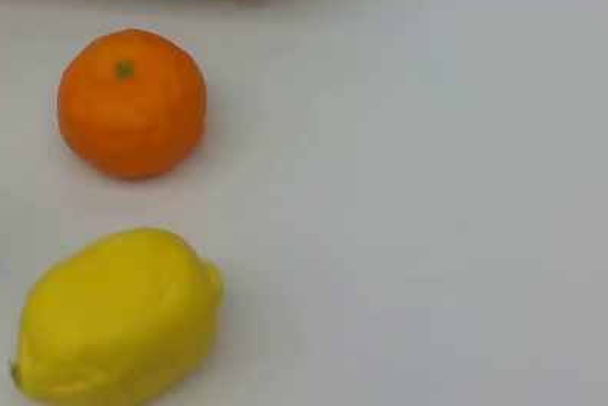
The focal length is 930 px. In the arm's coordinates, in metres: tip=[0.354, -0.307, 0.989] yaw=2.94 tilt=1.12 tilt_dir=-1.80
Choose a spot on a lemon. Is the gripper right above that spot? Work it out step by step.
Lemon: at (121, 320)
Going straight down, the gripper lands: below the image
Offset right in the image ≈ -0.042 m
Offset up in the image ≈ 0.114 m
Image right, in the arm's axes = (cos(yaw), sin(yaw)) = (cos(2.94), sin(2.94)) = (-0.980, 0.200)
Image up, in the arm's axes = (-sin(yaw), cos(yaw)) = (-0.200, -0.980)
Move = offset right × image right + offset up × image up = -0.042 × (-0.980, 0.200) + 0.114 × (-0.200, -0.980) = (0.018, -0.120) m
New position = tip + move = (0.354, -0.307) + (0.018, -0.120) = (0.372, -0.427) m
Length of the move = √(0.018² + (-0.120)²) = 0.121 m
Lined up (within 0.02 m)? 0.121 ≥ 0.02, so no
